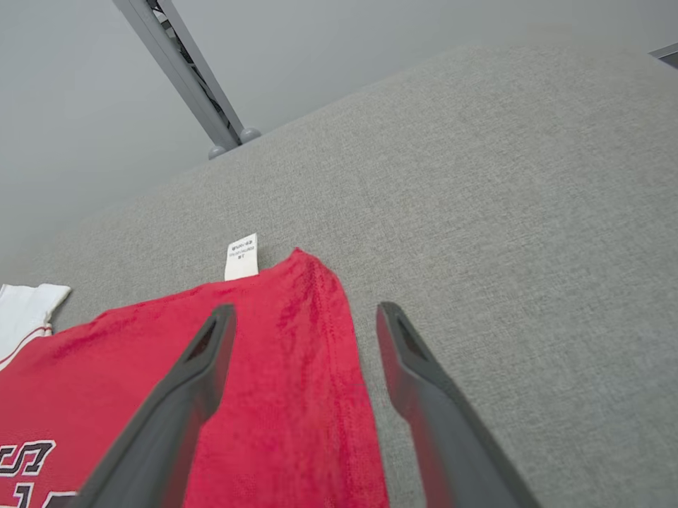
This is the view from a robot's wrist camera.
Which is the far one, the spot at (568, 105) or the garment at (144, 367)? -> the spot at (568, 105)
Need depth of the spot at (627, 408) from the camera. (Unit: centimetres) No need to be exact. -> 15 centimetres
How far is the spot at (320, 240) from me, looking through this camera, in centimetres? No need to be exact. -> 24 centimetres
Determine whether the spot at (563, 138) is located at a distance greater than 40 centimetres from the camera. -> no
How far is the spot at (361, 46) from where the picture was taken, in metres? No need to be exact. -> 0.61 metres
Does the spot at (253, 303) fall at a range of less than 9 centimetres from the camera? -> no
